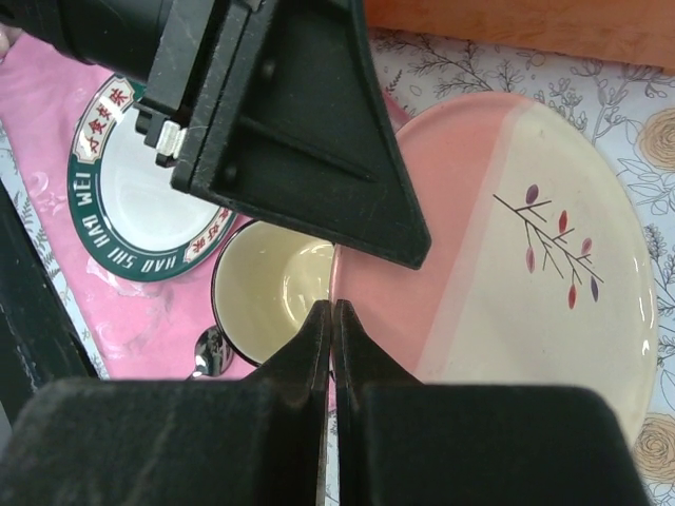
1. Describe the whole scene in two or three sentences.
A black gripper reaches over a table covered with a floral-patterned cloth and a pink sheet. Below it are a large pink and cream plate with a twig design, a cream cup with a dark rim, a white dish with a green lettered border, and part of a shiny spoon. Another black mechanical part juts in from the top of the view.
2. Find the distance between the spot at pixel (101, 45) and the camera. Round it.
13 cm
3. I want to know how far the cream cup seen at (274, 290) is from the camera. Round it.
31 cm
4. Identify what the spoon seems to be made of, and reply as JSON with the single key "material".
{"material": "metal"}
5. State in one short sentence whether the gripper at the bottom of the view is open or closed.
The gripper is closed, or very nearly so.
